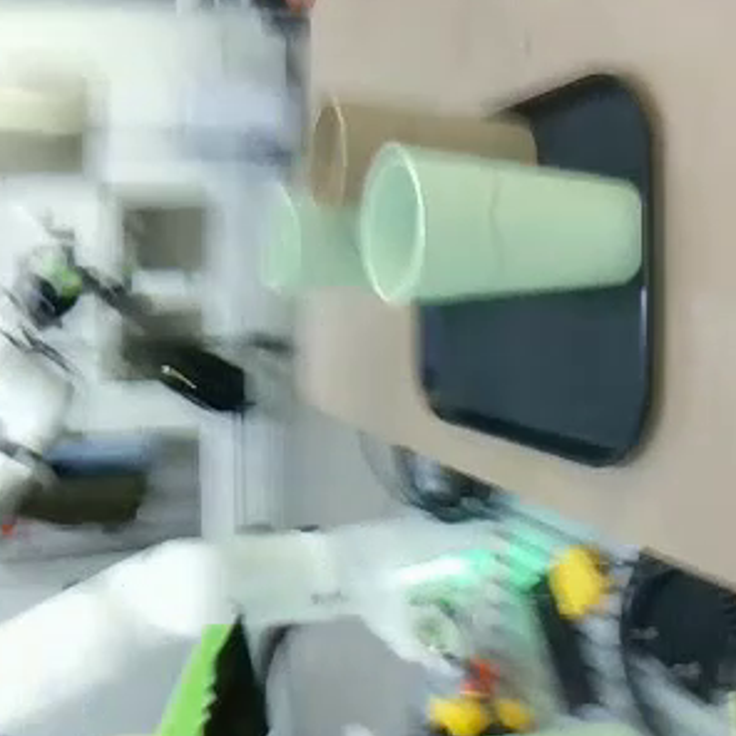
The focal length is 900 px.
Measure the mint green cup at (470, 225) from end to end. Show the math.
Real size ≈ 17.3 cm
Endpoints: (359, 225), (642, 225)
Size in the image = 642 - 359 = 283 px
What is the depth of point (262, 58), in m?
4.187
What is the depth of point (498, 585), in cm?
103.7
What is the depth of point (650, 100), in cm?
54.2
